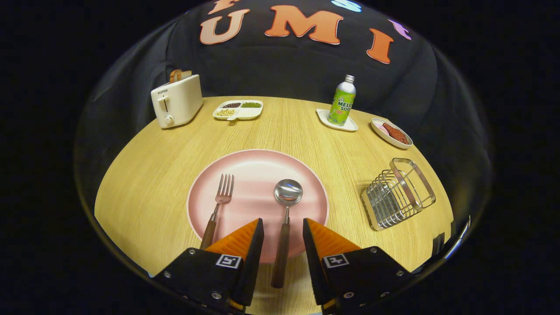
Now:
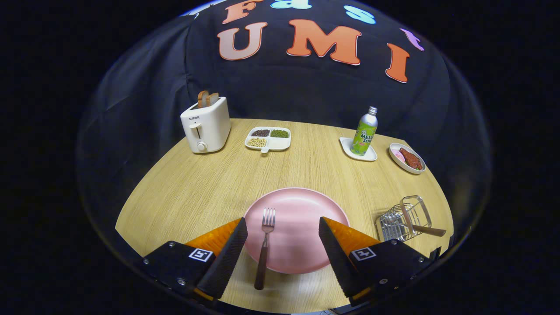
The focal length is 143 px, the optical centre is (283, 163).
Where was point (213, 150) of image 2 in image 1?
[180, 123]
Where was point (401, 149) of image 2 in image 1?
[385, 124]
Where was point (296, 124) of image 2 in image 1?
[271, 98]
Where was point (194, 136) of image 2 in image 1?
[161, 110]
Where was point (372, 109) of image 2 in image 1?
[349, 77]
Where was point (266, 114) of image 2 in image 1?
[241, 92]
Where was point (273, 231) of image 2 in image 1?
[230, 202]
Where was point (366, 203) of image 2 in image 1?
[347, 172]
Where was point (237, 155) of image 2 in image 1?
[204, 126]
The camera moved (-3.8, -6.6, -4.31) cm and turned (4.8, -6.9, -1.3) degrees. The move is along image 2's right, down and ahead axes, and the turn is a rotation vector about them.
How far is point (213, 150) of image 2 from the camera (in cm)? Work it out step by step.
Same point in image 1: (180, 123)
Lens distortion: too large to triangulate
Depth ≈ 42.6 cm
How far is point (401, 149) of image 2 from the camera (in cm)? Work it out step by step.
Same point in image 1: (385, 124)
Lens distortion: too large to triangulate
Depth ≈ 45.6 cm
